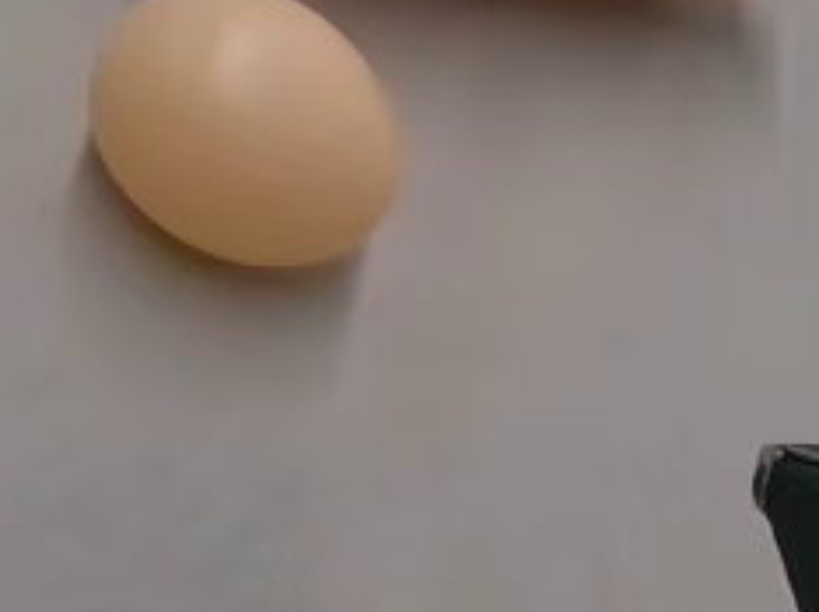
- Does the loose egg surpass 3 cm in width? True or false?
= true
- How far does the loose egg lie from the point of view of this shot, in centimetres?
= 19.0
